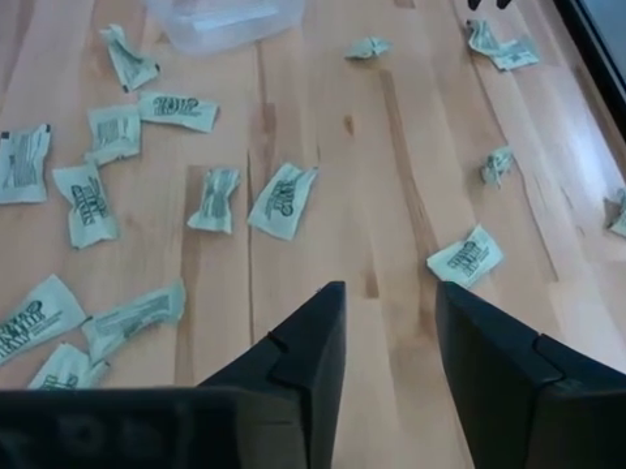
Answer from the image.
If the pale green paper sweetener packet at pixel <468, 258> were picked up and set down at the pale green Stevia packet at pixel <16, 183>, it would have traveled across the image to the left.
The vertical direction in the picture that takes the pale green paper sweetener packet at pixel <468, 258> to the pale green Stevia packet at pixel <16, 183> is up.
